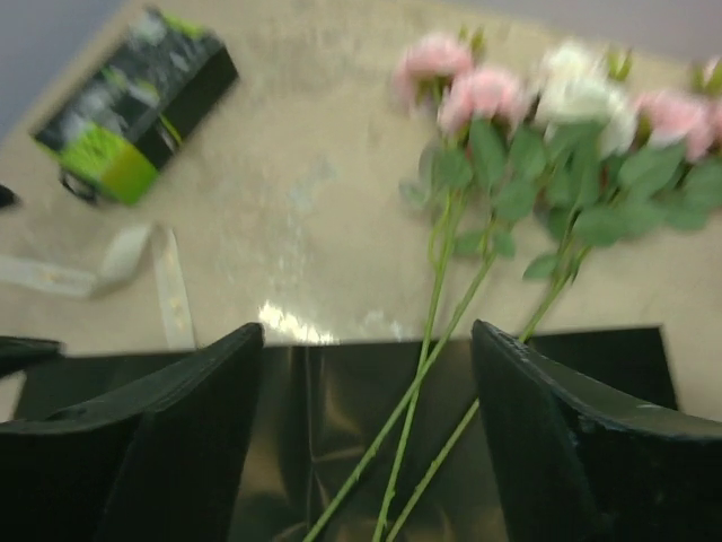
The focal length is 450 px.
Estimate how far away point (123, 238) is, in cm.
39.0
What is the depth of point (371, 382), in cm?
34.8
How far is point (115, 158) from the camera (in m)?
0.39
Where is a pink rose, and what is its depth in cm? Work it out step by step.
Position in the image: (487, 93)
Opposite edges: (442, 103), (527, 92)
Size in the image = √((527 - 442)² + (103 - 92)²) = 86 px
Actual size ≈ 7.0 cm
Depth = focal length × actual size / size in the image = 450 × 7.0 / 86 = 36.6 cm
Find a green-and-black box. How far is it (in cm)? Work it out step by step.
Position in the image: (126, 119)
Opposite edges: (75, 177), (209, 32)
Size in the image = √((209 - 75)² + (177 - 32)²) = 197 px
Actual size ≈ 18.8 cm
Depth = focal length × actual size / size in the image = 450 × 18.8 / 197 = 42.9 cm
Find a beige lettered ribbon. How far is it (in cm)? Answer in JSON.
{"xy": [43, 277], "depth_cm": 41.8}
